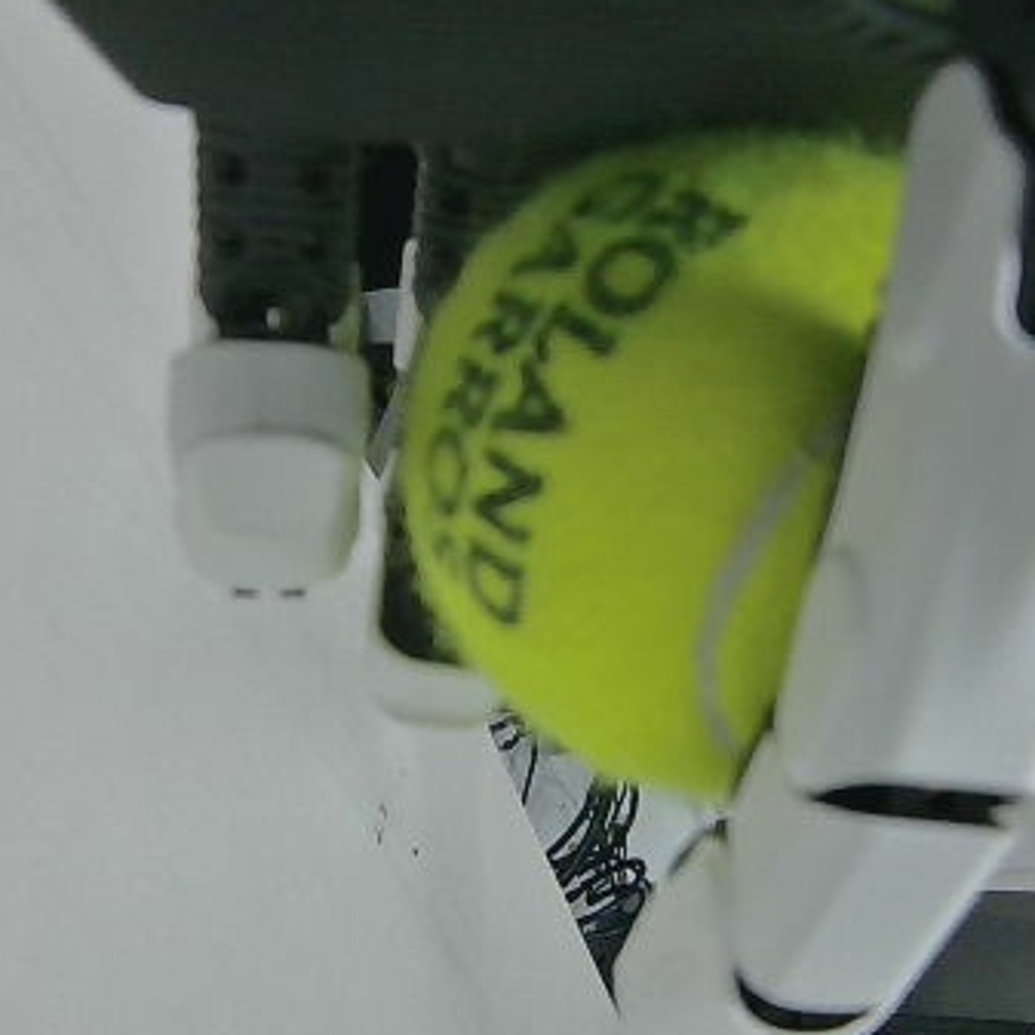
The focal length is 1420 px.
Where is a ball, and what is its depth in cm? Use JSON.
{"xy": [643, 354], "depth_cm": 10.0}
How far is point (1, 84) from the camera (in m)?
0.46
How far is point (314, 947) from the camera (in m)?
0.57
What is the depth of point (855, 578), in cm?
9.0
